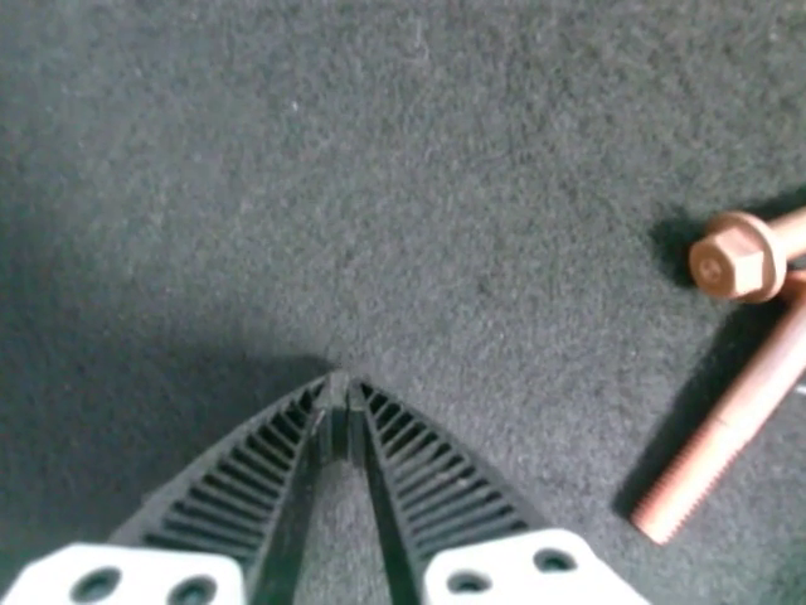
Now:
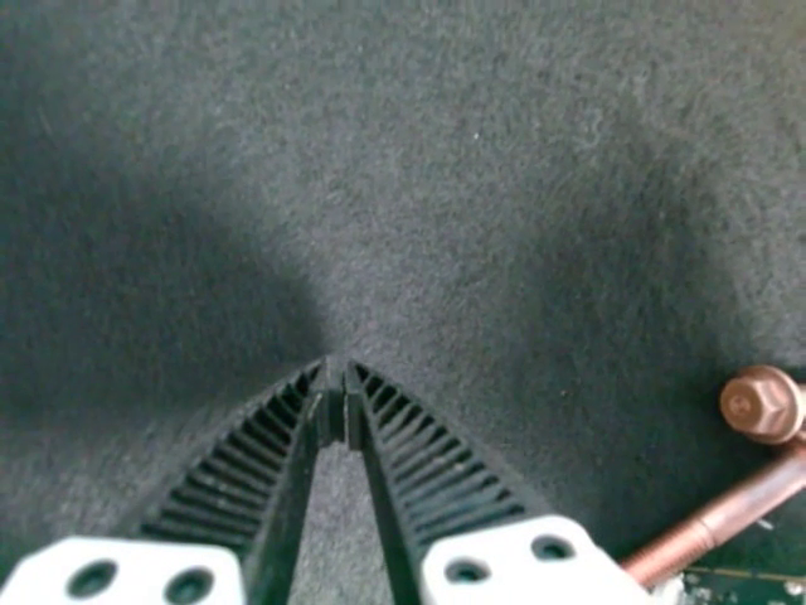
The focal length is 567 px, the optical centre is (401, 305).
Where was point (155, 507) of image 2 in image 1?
on the gripper
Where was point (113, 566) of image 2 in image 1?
on the gripper
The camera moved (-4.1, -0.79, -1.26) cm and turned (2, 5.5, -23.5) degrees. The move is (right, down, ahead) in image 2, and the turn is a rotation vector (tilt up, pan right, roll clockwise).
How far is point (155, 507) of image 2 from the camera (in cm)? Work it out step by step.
Same point in image 1: it moves with the camera, so can't triangulate
Estimated depth ≈ 8.3 cm
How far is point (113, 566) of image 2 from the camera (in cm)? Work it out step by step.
Same point in image 1: it moves with the camera, so can't triangulate
Estimated depth ≈ 7.2 cm
